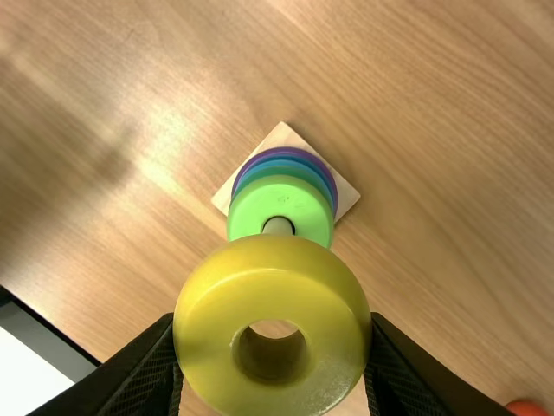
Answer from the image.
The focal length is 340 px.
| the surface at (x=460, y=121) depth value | 0.259 m |
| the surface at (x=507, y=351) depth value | 0.295 m |
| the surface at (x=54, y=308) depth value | 0.312 m |
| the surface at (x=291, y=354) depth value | 0.089 m |
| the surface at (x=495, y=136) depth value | 0.260 m |
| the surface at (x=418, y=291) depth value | 0.289 m |
